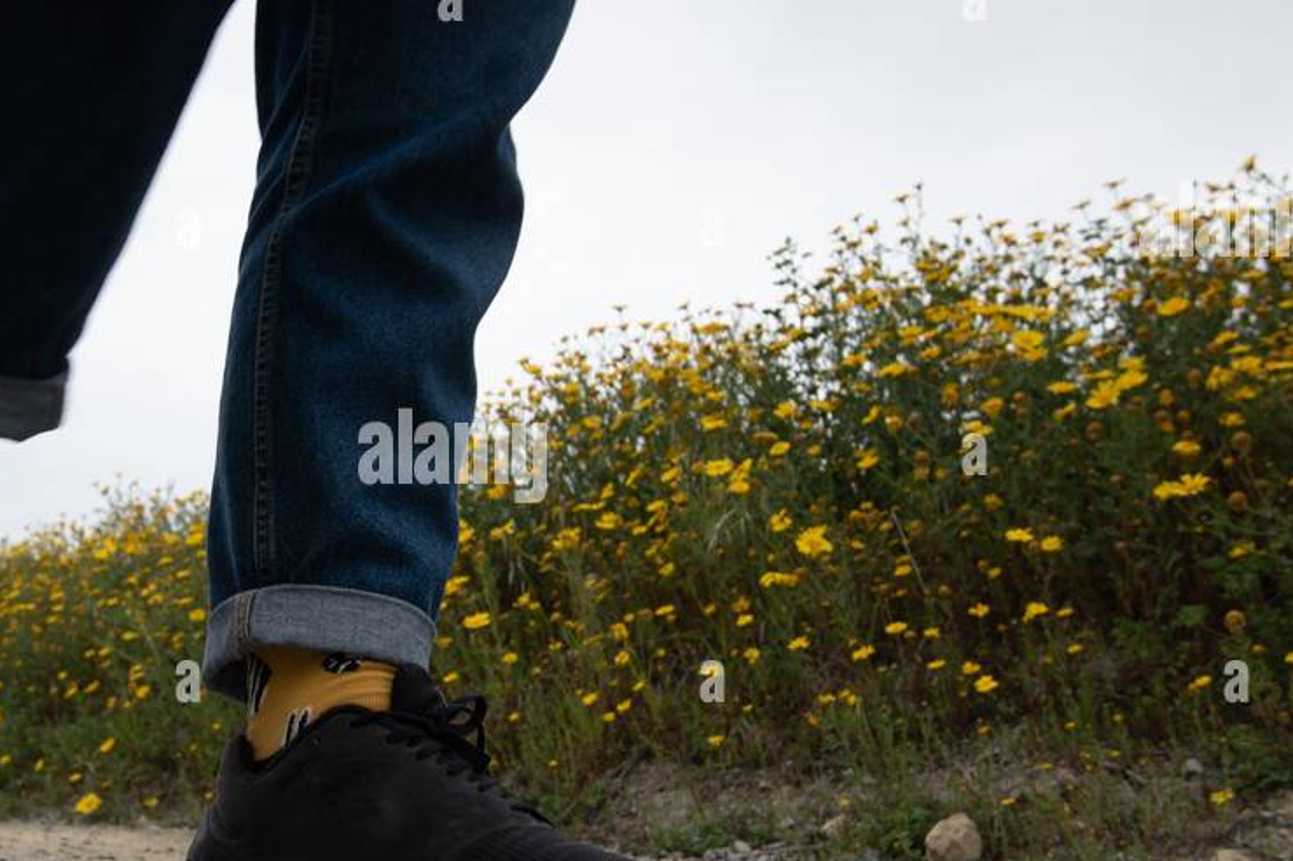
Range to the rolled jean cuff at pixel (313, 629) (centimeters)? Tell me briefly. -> 89.7 centimeters.
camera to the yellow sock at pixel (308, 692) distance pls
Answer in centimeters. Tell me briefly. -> Around 92.0 centimeters.
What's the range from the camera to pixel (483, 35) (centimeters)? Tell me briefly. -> Approximately 91.9 centimeters.
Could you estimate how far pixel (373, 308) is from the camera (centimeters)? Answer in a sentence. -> It's 91.6 centimeters away.
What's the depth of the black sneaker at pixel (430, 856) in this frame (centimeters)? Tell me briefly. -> Approximately 85.6 centimeters.
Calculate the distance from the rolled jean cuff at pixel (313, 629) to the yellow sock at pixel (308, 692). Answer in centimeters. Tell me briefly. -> Straight line: 4.3 centimeters.
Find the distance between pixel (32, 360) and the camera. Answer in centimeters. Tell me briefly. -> Depth: 84.8 centimeters.
